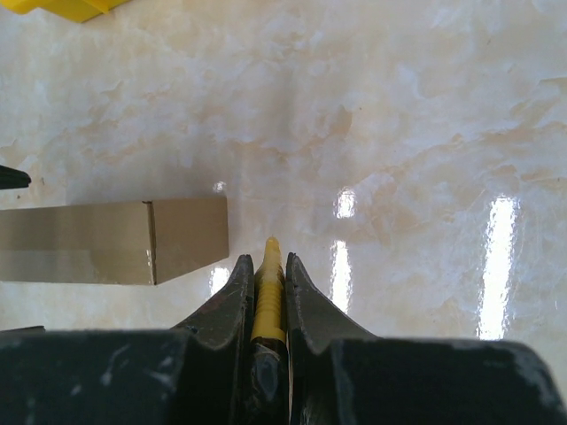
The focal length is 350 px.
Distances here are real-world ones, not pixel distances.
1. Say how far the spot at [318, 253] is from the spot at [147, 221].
126 mm
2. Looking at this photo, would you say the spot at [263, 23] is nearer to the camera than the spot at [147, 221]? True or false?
false
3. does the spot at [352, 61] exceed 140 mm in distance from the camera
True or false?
true
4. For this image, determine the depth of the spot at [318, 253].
264 mm
